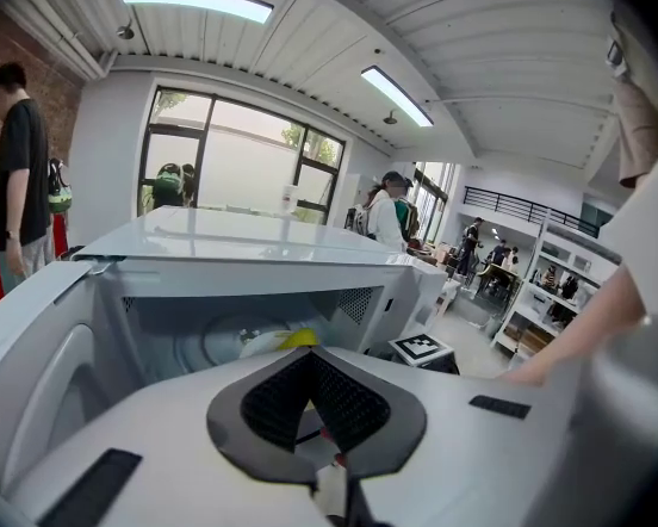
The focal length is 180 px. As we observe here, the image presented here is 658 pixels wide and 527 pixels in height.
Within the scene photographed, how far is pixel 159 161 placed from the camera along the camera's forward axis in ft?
6.015

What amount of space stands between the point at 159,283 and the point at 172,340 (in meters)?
0.221

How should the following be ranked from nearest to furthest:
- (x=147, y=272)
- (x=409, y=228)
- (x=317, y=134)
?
(x=147, y=272), (x=317, y=134), (x=409, y=228)

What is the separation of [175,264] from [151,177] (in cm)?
343.3

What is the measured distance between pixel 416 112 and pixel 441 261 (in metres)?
5.707

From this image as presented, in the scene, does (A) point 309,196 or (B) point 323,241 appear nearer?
(B) point 323,241

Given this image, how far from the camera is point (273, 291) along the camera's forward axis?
14.5 centimetres

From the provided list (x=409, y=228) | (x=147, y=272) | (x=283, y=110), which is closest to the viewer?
(x=147, y=272)

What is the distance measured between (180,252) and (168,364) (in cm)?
20.8

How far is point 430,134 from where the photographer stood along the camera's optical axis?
8.863 feet

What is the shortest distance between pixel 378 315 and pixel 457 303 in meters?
3.586

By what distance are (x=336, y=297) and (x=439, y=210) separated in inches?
284.09

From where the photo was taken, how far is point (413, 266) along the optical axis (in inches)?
10.36

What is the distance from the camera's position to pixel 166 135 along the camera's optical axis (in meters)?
1.739

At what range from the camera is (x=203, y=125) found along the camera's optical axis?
2002 mm

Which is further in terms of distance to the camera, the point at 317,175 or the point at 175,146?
the point at 317,175

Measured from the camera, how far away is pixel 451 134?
8.028ft

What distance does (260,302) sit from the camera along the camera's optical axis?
1.271 ft

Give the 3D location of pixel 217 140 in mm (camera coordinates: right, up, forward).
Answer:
(-1766, 2025, 2237)

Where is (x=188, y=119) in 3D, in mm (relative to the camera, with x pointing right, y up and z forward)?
(-2123, 2267, 1840)

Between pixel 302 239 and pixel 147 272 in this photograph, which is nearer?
pixel 147 272

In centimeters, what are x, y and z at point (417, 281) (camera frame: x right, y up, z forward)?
(13.1, -2.7, 25.5)

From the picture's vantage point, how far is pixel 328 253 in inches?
8.00
